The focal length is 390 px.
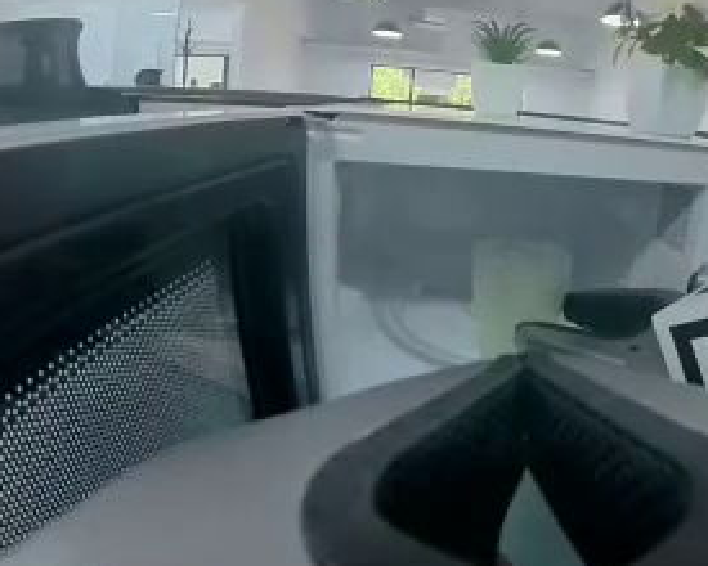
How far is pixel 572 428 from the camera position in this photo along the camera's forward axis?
8.0 centimetres

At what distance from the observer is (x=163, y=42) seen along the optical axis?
4.010 metres

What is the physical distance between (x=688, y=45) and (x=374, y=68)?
5.658 metres

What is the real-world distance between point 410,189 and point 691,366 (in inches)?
16.43

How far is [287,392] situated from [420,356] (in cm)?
12.4

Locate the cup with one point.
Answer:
(518, 286)

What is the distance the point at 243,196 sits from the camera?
0.182m

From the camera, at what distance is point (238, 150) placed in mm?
169

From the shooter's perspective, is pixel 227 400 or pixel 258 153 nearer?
pixel 258 153

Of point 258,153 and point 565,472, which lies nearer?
point 565,472

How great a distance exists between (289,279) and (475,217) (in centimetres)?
34.5

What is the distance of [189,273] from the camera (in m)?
0.179

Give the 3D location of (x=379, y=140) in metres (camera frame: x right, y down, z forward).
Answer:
(0.012, -0.086, 0.232)

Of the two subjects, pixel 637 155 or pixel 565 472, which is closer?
pixel 565 472

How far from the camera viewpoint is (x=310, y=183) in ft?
0.799

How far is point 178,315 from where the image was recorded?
0.178m

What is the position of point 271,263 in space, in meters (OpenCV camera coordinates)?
(-0.044, -0.010, 0.226)

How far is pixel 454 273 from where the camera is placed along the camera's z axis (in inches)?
19.46
